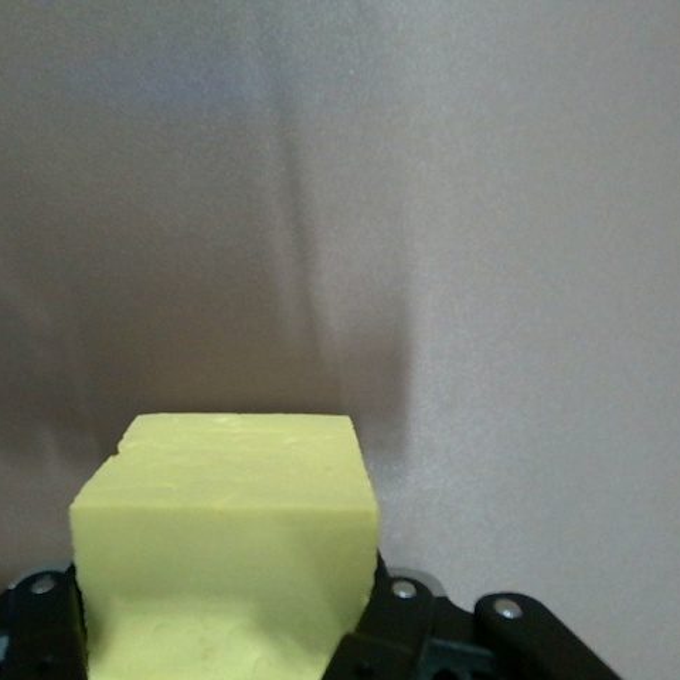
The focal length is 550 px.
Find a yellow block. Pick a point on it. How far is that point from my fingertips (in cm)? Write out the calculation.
Where the fingertips would meet: at (239, 553), depth ≈ 16.4 cm
Yellow block: at (227, 531), depth ≈ 10.9 cm
Ahead = object depth - fingertip depth = 10.9 - 16.4 = -5.5 cm
Right of the fingertips ≈ 0.1 cm
Down from the fingertips ≈ -2.5 cm
Distance = √(ahead² + right² + down²) = √((-5.5)² + 0.1² + (-2.5)²) = 6.0 cm
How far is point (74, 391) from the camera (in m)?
0.17
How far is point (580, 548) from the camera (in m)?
0.17
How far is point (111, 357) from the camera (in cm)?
16.6
